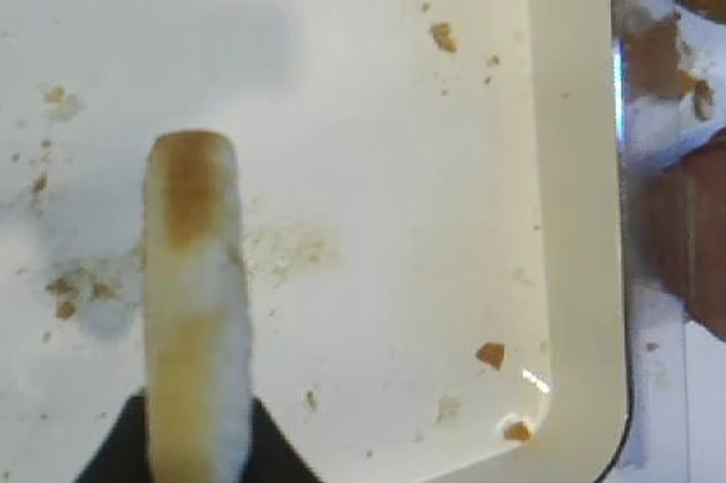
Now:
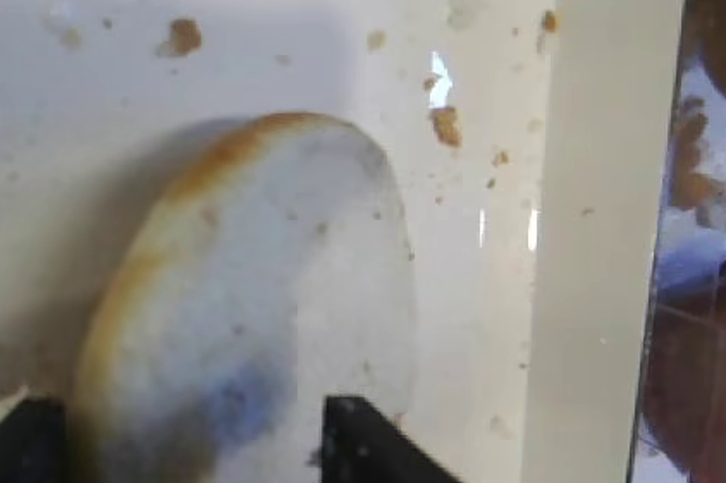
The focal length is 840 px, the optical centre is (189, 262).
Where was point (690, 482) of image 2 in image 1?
[686, 311]
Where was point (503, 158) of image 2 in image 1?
[495, 61]
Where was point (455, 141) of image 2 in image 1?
[452, 48]
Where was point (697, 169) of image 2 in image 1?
[678, 68]
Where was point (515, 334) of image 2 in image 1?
[525, 199]
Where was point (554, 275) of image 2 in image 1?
[551, 150]
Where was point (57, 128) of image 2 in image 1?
[167, 43]
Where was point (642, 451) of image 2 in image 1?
[639, 285]
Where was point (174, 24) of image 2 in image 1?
out of view
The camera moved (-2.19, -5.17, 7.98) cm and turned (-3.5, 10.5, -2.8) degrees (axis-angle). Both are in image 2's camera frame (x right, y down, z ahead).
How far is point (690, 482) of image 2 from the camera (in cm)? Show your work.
Match in image 1: (686, 311)
Lens distortion: small
With the camera's turn undone = (686, 311) rotated by (3.5, -10.5, 2.8) degrees = (494, 276)
Parallax in y = 276 - 482 = -206 px
Pixels from centre = 276 - 262 = 14 px
Depth = (focal length · move down - pixels from centre · move ahead) / parallax = (840 · (-5.17) - 14 · 7.98) / (-206) = (-4342.8 - 111.72) / (-206) = -4454.52 / (-206) = 21.6 cm
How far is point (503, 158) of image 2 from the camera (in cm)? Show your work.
Match in image 1: (495, 61)
Lens distortion: small
With the camera's turn undone = (495, 61) rotated by (3.5, -10.5, 2.8) degrees = (343, 28)
Parallax in x = 343 - 503 = -160 px
Pixels from centre = 343 - 189 = 154 px
Depth = (focal length · move right - pixels from centre · move ahead) / parallax = (840 · (-2.19) - 154 · 7.98) / (-160) = (-1839.6 - 1228.92) / (-160) = -3068.52 / (-160) = 19.2 cm
